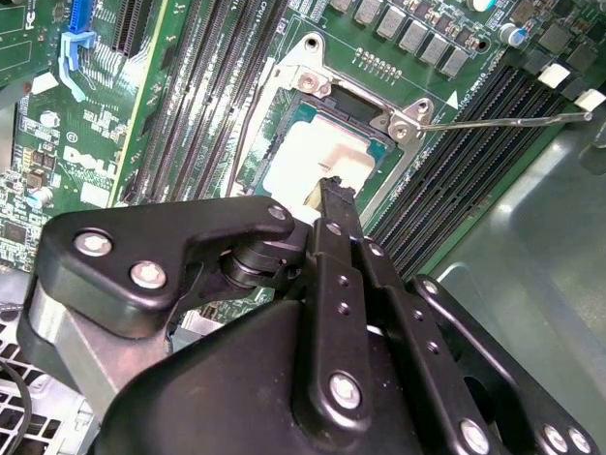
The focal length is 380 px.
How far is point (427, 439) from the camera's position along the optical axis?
0.068m

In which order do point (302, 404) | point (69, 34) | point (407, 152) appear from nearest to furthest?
point (302, 404) < point (69, 34) < point (407, 152)

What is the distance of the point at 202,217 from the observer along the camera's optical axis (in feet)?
0.311

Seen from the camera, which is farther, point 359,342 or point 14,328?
point 14,328

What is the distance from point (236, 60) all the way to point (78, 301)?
0.124 m

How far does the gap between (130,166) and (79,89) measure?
35 millimetres

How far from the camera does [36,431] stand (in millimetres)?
225

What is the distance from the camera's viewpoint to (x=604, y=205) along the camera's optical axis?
5.88 inches

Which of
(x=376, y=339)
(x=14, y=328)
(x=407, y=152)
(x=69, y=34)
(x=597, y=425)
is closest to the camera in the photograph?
(x=376, y=339)

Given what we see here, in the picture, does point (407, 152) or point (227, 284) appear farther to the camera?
point (407, 152)

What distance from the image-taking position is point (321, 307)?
8.0 centimetres

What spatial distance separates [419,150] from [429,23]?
5.4 centimetres

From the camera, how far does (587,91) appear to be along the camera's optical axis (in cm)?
14.8

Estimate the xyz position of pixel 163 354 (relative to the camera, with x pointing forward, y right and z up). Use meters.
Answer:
(0.070, -0.026, -0.024)

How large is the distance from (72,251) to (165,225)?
0.86 inches

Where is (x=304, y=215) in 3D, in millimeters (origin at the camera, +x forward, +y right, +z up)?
(145, 1, 5)

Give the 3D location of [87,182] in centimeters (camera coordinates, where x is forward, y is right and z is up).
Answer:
(19.3, -11.0, 2.3)

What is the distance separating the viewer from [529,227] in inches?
7.03

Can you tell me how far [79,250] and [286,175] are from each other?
0.121 m

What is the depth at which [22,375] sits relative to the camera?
0.243 metres

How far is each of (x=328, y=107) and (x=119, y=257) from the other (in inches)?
4.74

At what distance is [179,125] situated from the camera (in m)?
0.172

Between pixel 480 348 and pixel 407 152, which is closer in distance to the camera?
pixel 480 348
